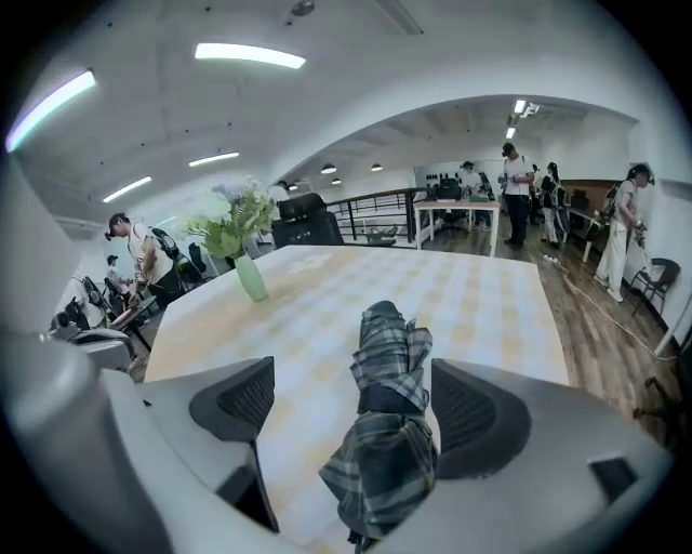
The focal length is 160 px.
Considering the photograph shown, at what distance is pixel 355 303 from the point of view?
33.5cm

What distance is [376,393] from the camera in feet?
0.36

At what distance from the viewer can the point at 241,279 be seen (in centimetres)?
38.1

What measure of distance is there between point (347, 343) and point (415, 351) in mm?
135

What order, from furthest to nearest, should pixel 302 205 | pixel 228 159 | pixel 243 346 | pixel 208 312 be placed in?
pixel 228 159 > pixel 302 205 > pixel 208 312 > pixel 243 346

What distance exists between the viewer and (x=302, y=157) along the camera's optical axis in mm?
3435

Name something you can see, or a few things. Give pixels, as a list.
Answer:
- umbrella (387, 411)

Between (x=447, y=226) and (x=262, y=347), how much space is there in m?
4.36

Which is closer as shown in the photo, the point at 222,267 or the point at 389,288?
the point at 389,288

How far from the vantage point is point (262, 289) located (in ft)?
1.36

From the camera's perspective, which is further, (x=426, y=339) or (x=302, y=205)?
(x=302, y=205)

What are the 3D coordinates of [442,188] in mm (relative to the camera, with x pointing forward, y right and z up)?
(2678, 1829, 1768)

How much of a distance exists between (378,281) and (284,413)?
12.75 inches

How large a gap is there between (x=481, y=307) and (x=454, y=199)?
10.595ft

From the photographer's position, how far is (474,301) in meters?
0.27

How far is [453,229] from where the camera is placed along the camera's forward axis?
3.45 meters

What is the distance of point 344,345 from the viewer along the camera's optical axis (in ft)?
0.80

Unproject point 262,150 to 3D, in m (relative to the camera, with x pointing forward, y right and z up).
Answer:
(4.010, -2.715, 4.064)
